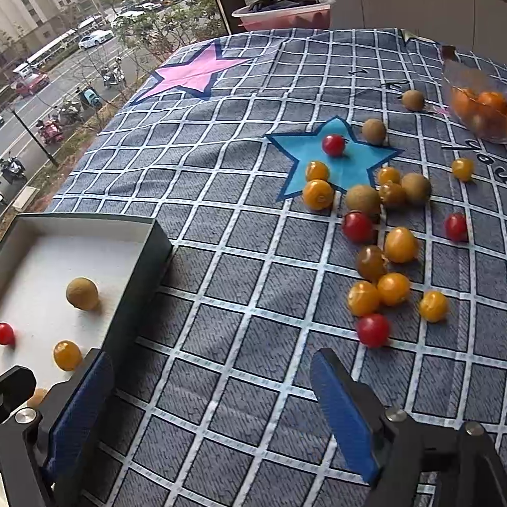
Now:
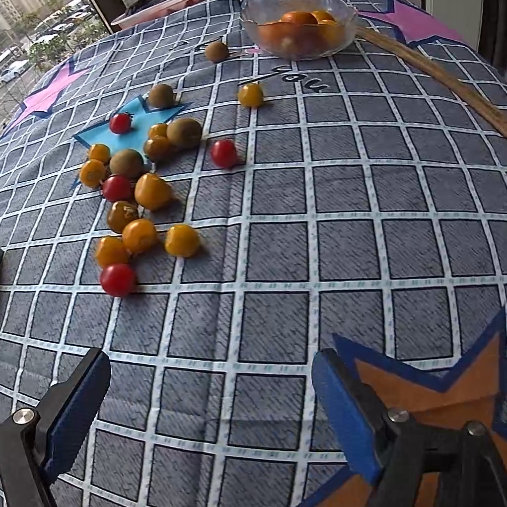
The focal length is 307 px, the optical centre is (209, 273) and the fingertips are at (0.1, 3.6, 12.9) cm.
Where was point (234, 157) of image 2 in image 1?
[465, 234]
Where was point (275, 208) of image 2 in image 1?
[490, 292]
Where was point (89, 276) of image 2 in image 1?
[324, 314]
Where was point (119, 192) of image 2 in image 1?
[363, 233]
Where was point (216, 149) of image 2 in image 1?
[453, 220]
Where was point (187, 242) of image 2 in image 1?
[442, 310]
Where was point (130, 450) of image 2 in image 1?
[359, 495]
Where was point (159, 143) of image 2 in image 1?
[397, 191]
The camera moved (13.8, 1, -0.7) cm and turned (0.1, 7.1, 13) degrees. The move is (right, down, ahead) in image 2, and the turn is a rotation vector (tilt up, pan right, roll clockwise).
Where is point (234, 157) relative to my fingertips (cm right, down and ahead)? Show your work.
Match in image 1: (465, 234)
Lens distortion: too large to triangulate
Depth by eye: about 19.4 cm
Right of the camera: about 1.6 cm
Down from the camera: about -7.7 cm
From the fingertips = (right, down, depth) - fingertips = (1.6, -7.7, 19.4) - (0.1, 3.6, 12.9) = (1.5, -11.3, 6.5) cm
Is that point where the fingertips would close? no
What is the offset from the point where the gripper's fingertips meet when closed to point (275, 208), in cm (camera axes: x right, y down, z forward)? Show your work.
Match in image 1: (490, 292)
Lens distortion: too large to triangulate
Depth by eye: about 17.8 cm
Right of the camera: about 3.9 cm
Down from the camera: about -3.9 cm
From the fingertips = (right, down, depth) - fingertips = (3.9, -3.9, 17.8) - (0.1, 3.6, 12.9) = (3.8, -7.5, 4.9) cm
Is that point where the fingertips would close? no
